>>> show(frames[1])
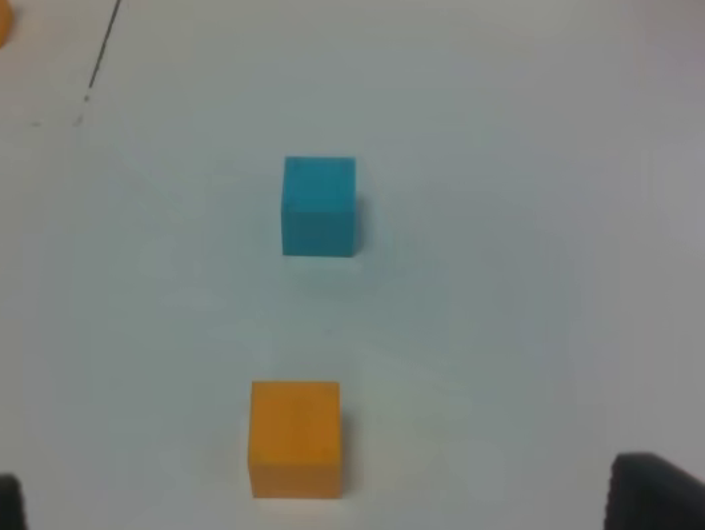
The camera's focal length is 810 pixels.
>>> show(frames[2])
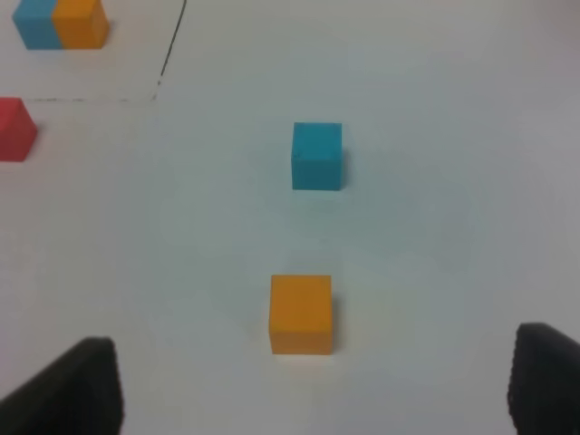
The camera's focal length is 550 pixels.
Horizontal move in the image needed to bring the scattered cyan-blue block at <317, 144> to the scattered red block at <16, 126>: left.
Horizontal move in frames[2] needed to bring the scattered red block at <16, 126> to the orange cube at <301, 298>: right.
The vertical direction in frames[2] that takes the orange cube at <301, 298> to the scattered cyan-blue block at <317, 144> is up.
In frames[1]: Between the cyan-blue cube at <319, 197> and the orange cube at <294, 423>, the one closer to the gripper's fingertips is the orange cube.
